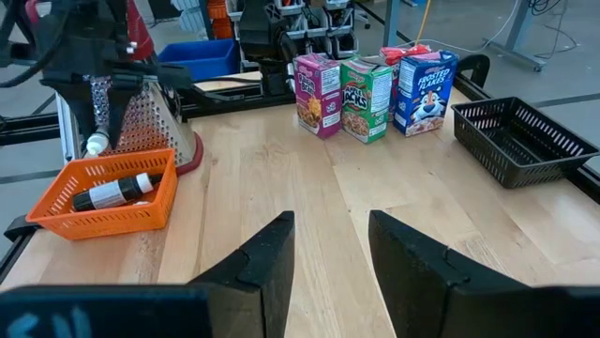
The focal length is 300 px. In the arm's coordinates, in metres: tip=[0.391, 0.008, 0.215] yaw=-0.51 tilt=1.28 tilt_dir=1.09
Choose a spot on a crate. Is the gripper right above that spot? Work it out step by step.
Crate: at (73, 218)
Spot straight below the gripper: below the image
Gap right in the image ≈ -0.293 m
Gap up in the image ≈ 0.169 m
Image right, in the arm's axes = (cos(yaw), sin(yaw)) = (cos(-0.51), sin(-0.51)) = (0.873, -0.488)
Image up, in the arm's axes = (-sin(yaw), cos(yaw)) = (0.488, 0.873)
Move = gap right * image right + gap up * image up = -0.293 * (0.873, -0.488) + 0.169 * (0.488, 0.873) = (-0.173, 0.291) m
Target = tip + move = (0.391, 0.008) + (-0.173, 0.291) = (0.218, 0.299) m
Length of the move = sqrt((-0.173)^2 + 0.291^2) = 0.339 m
Lined up (within 0.02 m)? 0.339 >= 0.02, so no
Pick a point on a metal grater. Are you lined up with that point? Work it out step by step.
Metal grater: at (151, 116)
Spot straight below the gripper: below the image
Gap right in the image ≈ -0.234 m
Gap up in the image ≈ 0.309 m
Image right, in the arm's axes = (cos(yaw), sin(yaw)) = (cos(-0.51), sin(-0.51)) = (0.873, -0.488)
Image up, in the arm's axes = (-sin(yaw), cos(yaw)) = (0.488, 0.873)
Move = gap right * image right + gap up * image up = -0.234 * (0.873, -0.488) + 0.309 * (0.488, 0.873) = (-0.053, 0.384) m
Target = tip + move = (0.391, 0.008) + (-0.053, 0.384) = (0.338, 0.392) m
Length of the move = sqrt((-0.053)^2 + 0.384^2) = 0.388 m
Lined up (within 0.02 m)? 0.388 >= 0.02, so no
